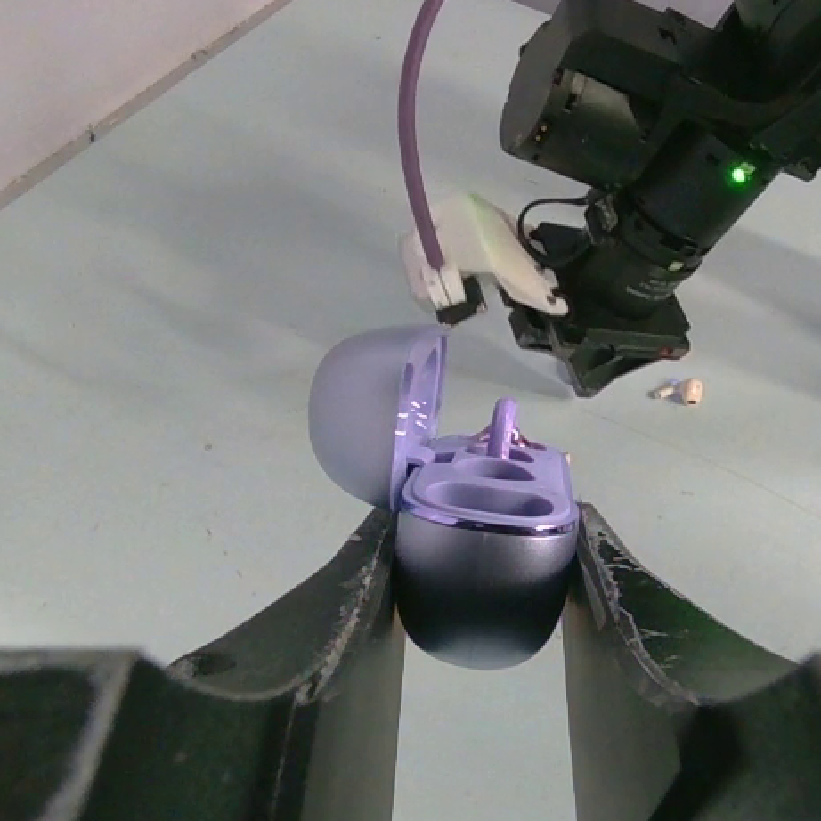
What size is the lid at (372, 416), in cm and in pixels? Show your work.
True span: about 2.8 cm
Opposite edges: (359, 498), (387, 328)
Apparent span = sqrt((387 - 359)^2 + (498 - 328)^2) = 172 px
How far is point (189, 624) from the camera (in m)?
0.403
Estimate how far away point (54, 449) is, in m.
0.449
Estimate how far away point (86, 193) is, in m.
0.568
